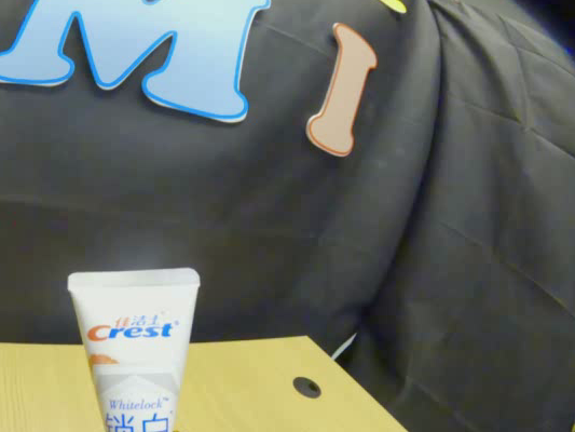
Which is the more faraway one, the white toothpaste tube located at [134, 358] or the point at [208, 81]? I'd go with the point at [208, 81].
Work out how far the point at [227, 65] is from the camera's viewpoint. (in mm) Roughly 622 mm from the viewpoint.
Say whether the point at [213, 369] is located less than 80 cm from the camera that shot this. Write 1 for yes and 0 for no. 1
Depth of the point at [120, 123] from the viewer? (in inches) Somewhere near 20.9 in.
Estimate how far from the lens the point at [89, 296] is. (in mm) 68 mm, roughly.
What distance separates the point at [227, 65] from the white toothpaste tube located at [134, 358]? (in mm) Straight line: 669 mm.
